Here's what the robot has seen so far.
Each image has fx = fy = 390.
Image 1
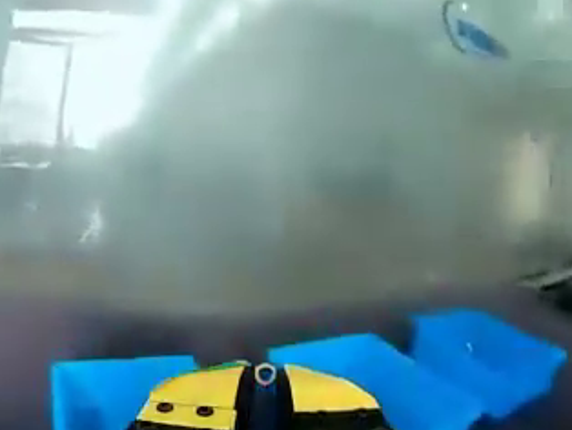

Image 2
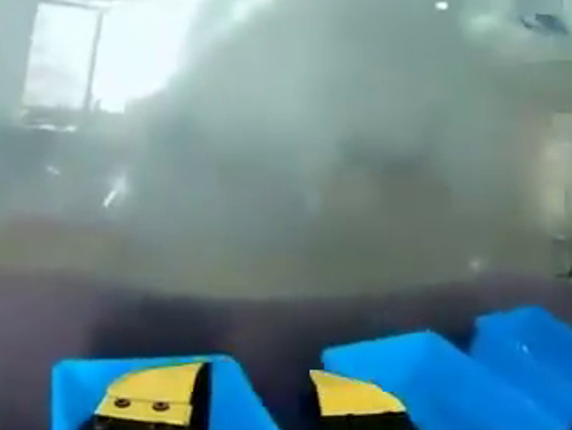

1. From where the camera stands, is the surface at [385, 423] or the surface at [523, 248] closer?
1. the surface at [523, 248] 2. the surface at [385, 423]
2. the surface at [385, 423]
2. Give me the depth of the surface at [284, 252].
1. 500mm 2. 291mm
1. 500mm
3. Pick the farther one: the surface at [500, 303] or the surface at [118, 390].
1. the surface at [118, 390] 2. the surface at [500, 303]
2. the surface at [500, 303]
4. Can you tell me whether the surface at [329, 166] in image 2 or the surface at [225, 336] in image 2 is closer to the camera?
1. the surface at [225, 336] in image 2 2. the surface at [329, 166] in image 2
1. the surface at [225, 336] in image 2
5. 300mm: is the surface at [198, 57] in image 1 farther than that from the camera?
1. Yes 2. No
1. Yes
